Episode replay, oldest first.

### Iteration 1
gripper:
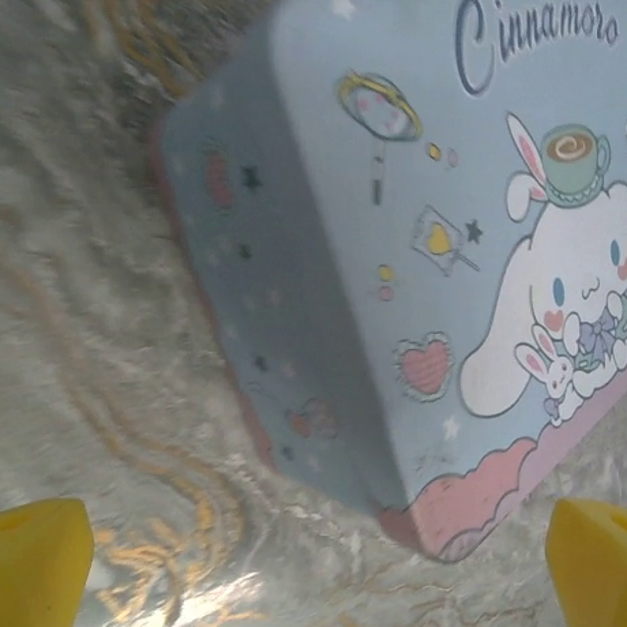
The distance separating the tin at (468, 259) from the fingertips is 2.9 in.

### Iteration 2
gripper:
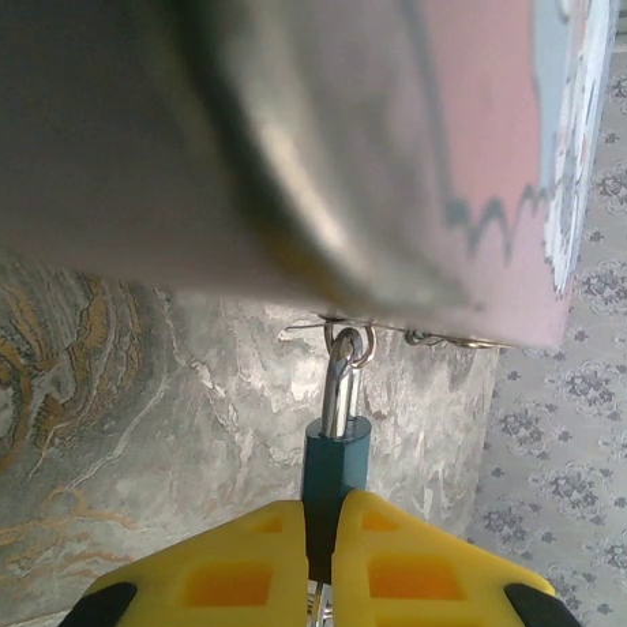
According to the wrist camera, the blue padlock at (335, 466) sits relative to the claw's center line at 0.5 in up.
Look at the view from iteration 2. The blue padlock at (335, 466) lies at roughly 3.4 in from the camera.
